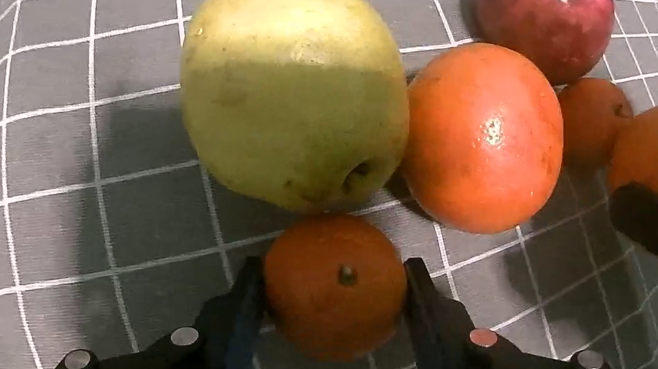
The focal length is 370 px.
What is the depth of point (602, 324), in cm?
13.8
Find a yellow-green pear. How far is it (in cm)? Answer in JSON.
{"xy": [295, 93], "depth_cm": 8.4}
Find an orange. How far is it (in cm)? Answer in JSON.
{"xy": [335, 274], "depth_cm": 9.1}
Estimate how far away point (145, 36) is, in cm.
13.5
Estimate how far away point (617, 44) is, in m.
0.191
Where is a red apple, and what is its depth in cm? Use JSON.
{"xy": [545, 5], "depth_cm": 12.1}
